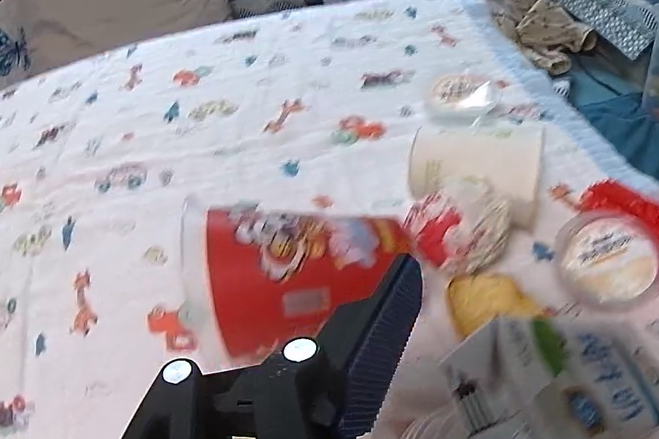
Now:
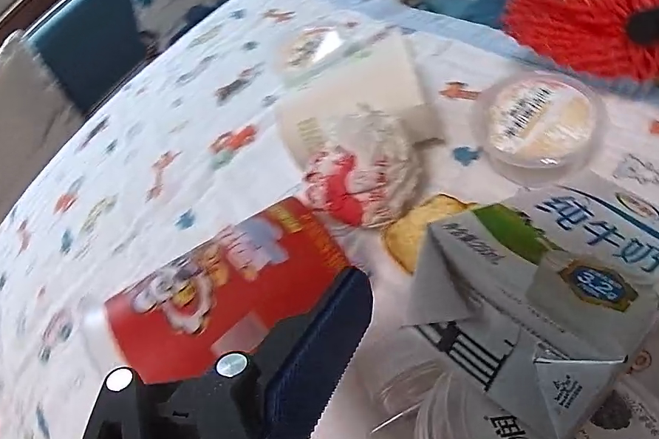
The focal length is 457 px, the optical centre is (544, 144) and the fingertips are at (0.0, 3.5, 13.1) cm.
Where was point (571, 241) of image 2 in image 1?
[583, 371]
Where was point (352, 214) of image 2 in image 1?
[435, 257]
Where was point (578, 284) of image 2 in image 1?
[572, 404]
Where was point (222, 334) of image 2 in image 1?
[295, 290]
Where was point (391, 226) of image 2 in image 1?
[459, 279]
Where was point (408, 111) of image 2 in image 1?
[519, 203]
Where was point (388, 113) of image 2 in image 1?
[503, 196]
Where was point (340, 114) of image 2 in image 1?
[464, 174]
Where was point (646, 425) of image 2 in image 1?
out of view
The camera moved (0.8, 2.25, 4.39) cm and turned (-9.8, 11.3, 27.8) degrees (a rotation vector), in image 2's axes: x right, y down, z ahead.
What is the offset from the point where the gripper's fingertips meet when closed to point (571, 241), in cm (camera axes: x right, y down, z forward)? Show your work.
Same point in image 1: (583, 371)
Lens distortion: too large to triangulate
Estimated depth ≈ 14.1 cm
Right of the camera = (x - centre x) * depth / focal length = (571 - 544) * 14.1 / 457 = 0.8 cm
Down from the camera = (y - centre y) * depth / focal length = (241 - 144) * 14.1 / 457 = 3.0 cm
Offset = (right, down, depth) - fingertips = (0.8, 3.0, 14.1) - (0.0, 3.5, 13.1) = (0.8, -0.5, 1.0) cm
If I closed now, would that point be between the fingertips? maybe
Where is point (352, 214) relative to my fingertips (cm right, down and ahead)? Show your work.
Same point in image 1: (435, 257)
Lens distortion: too large to triangulate
Estimated depth ≈ 19.2 cm
Right of the camera ≈ -8.7 cm
Down from the camera ≈ 3.2 cm
Offset = (right, down, depth) - fingertips = (-8.7, 3.2, 19.2) - (0.0, 3.5, 13.1) = (-8.7, -0.3, 6.1) cm
If I closed now, would that point be between the fingertips? no
